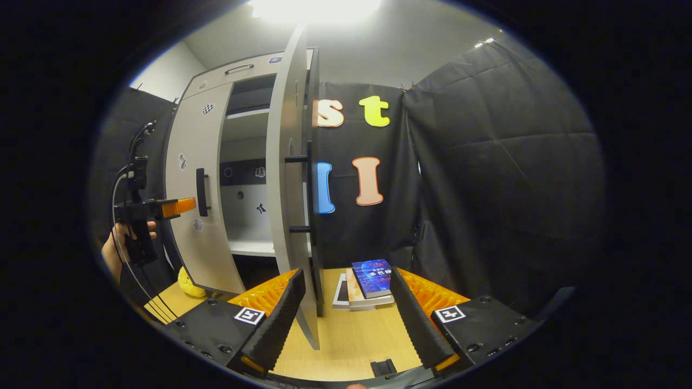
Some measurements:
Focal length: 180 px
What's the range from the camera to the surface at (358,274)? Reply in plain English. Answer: Seen from the camera, the surface at (358,274) lies at a depth of 34.8 cm.
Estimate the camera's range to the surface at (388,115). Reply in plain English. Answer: From where the picture was taken, the surface at (388,115) is about 49.5 cm away.
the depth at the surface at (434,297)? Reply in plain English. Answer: In this image, the depth of the surface at (434,297) is roughly 8.1 cm.
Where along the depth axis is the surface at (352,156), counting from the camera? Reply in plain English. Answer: Looking through the camera, the surface at (352,156) is about 49.4 cm away.
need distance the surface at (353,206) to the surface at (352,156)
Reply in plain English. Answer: The surface at (352,156) lies at a distance from the surface at (353,206) of about 16.8 cm.
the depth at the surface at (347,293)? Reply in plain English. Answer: From where the picture was taken, the surface at (347,293) is about 34.0 cm away.
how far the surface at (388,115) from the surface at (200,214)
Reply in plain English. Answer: The distance of the surface at (388,115) from the surface at (200,214) is about 58.4 cm.
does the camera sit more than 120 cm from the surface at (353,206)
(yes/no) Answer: No.
